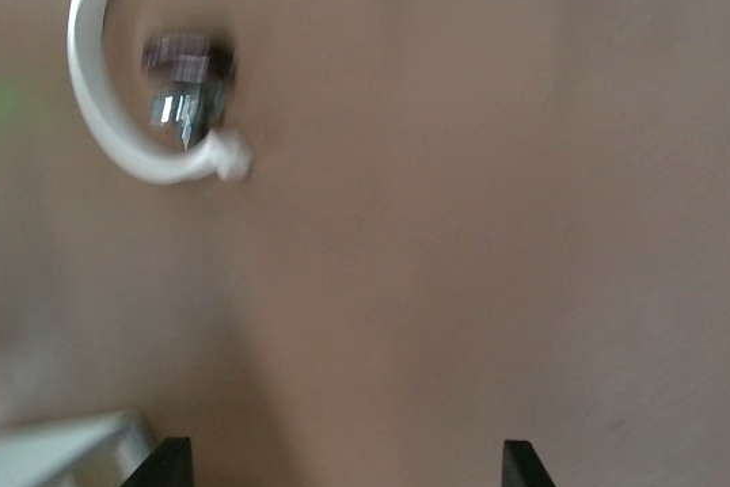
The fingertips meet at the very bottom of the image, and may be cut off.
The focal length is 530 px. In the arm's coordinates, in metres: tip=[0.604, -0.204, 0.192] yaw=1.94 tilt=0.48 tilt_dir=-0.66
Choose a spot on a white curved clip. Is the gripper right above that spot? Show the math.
White curved clip: at (223, 155)
Where the gripper would land: (490, 275)
Error right in the picture ≈ -0.190 m
Error up in the picture ≈ 0.071 m
Picture right, in the arm's axes = (cos(yaw), sin(yaw)) = (cos(1.94), sin(1.94)) = (-0.361, 0.933)
Picture up, in the arm's axes = (-sin(yaw), cos(yaw)) = (-0.933, -0.361)
Move = error right × picture right + error up × picture up = -0.190 × (-0.361, 0.933) + 0.071 × (-0.933, -0.361) = (0.002, -0.203) m
New position = tip + move = (0.604, -0.204) + (0.002, -0.203) = (0.606, -0.407) m
Distance to move = √(0.002² + (-0.203)²) = 0.203 m
Lined up (within 0.02 m)? 0.203 ≥ 0.02, so no
